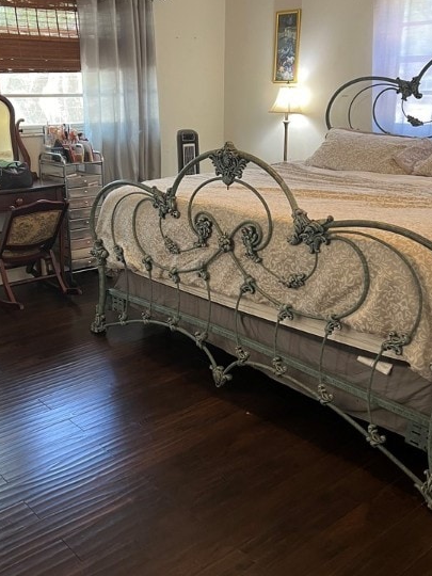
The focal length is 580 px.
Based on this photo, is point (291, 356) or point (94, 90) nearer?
point (291, 356)

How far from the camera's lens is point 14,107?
4.09 metres

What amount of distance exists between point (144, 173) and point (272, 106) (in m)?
1.29

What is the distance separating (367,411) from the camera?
87.1 inches

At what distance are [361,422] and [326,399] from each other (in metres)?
0.29

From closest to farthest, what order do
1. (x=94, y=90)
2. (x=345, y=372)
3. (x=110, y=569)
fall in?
(x=110, y=569) → (x=345, y=372) → (x=94, y=90)

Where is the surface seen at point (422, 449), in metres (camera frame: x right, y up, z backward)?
(0.71, -0.56, -2.08)

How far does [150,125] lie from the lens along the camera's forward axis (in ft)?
15.3

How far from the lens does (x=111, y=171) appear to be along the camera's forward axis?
456 cm

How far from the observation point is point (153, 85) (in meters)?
4.59

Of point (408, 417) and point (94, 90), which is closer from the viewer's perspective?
point (408, 417)

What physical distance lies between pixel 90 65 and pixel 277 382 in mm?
2857

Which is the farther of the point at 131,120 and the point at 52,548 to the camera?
the point at 131,120

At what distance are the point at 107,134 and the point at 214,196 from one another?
2.08m

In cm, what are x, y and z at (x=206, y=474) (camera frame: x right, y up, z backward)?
(-4, -69, -220)

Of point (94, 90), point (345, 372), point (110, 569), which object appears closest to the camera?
point (110, 569)

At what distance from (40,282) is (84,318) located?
2.97ft

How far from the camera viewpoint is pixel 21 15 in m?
3.90

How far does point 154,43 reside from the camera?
4.53 m

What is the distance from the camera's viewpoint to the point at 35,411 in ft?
8.53

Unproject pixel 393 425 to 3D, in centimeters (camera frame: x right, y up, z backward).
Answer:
(64, -49, -216)

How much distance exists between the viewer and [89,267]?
4.20m

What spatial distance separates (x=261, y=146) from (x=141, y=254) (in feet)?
8.71
